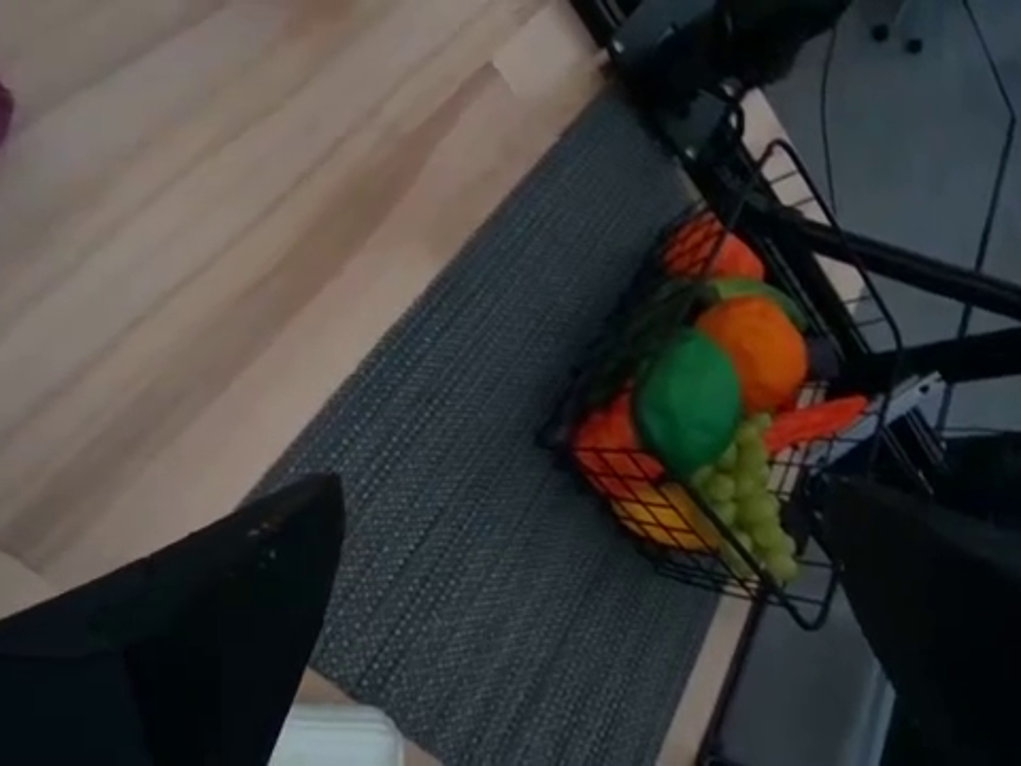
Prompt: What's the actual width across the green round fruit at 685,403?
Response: Around 6.5 centimetres.

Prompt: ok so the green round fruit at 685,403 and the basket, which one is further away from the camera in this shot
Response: The basket.

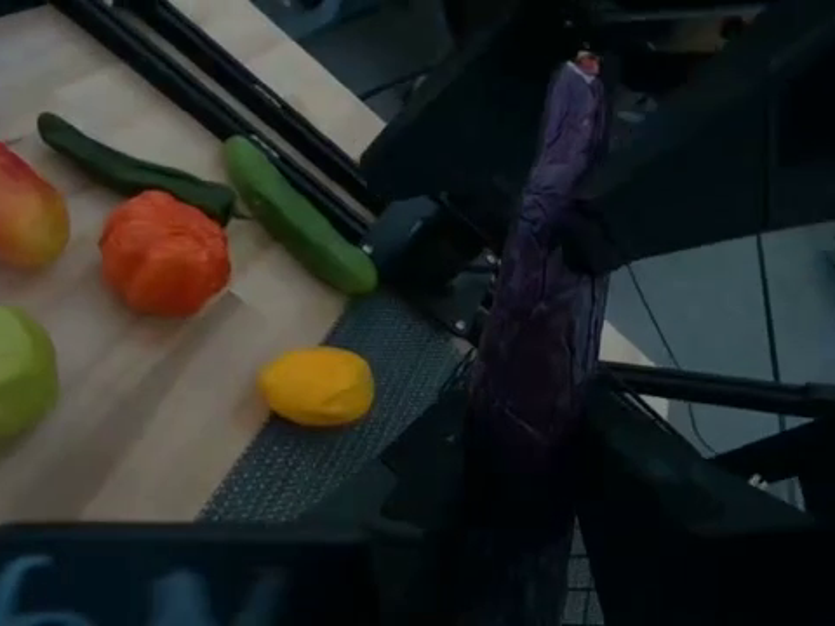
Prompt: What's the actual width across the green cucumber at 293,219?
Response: Around 4.0 centimetres.

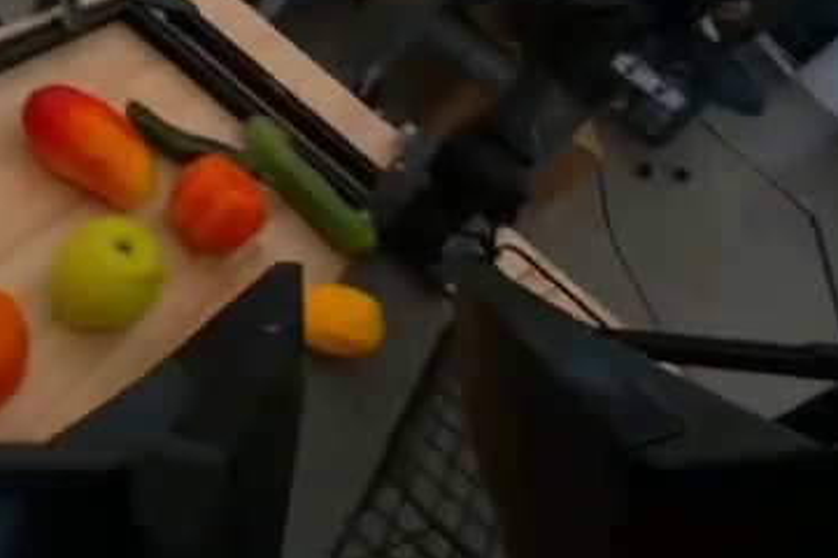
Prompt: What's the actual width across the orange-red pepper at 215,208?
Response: Around 7.3 centimetres.

